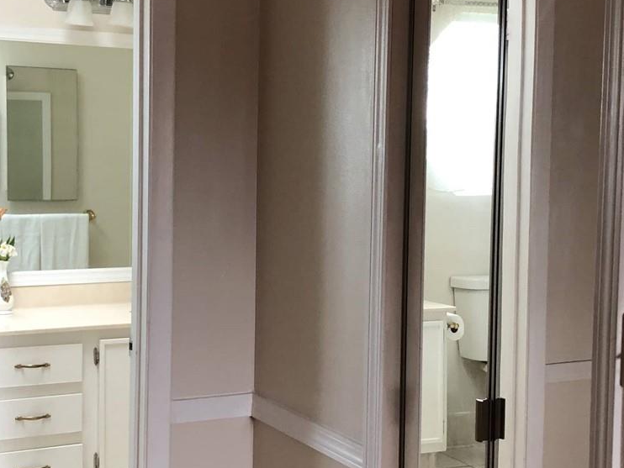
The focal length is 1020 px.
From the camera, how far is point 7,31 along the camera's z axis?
13.5 ft

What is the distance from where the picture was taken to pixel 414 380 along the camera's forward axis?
2.23 meters

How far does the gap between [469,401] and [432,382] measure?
12cm

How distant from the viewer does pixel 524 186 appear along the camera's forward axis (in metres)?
1.95

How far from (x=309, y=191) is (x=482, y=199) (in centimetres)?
59

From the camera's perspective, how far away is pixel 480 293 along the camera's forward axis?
2.07 m

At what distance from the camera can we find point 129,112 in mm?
4412

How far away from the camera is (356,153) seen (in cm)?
233

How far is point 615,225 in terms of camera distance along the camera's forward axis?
1.56m

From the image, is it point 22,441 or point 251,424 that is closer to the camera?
point 251,424

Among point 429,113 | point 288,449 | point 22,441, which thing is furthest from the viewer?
point 22,441

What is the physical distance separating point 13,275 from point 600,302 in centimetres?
313

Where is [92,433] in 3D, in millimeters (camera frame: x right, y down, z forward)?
(-868, 790, 3990)

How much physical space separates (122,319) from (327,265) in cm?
182

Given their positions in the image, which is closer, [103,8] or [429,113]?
[429,113]

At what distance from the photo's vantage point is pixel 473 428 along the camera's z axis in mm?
2080

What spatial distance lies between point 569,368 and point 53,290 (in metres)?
2.93

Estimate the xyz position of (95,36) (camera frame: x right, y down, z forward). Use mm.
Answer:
(-916, -834, 4283)

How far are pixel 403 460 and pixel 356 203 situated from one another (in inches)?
23.0

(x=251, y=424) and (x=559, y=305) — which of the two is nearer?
(x=559, y=305)

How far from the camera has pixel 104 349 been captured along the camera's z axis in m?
3.95

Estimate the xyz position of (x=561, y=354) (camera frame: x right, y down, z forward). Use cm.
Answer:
(45, 22, 185)

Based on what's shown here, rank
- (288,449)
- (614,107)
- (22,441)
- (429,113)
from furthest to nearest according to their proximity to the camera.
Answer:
(22,441)
(288,449)
(429,113)
(614,107)
